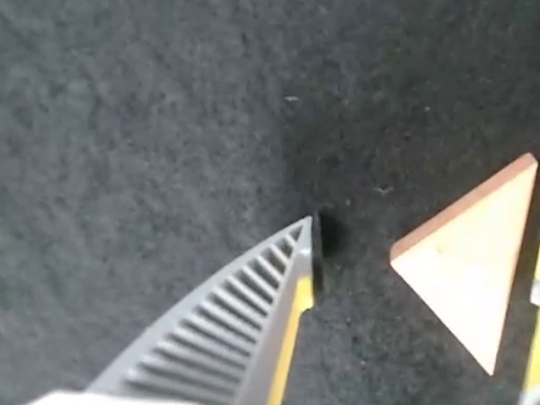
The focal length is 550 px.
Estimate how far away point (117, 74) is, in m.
0.107
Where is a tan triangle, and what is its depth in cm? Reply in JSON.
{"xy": [455, 260], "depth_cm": 11.4}
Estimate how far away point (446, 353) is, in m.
0.128
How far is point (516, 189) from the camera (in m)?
0.108
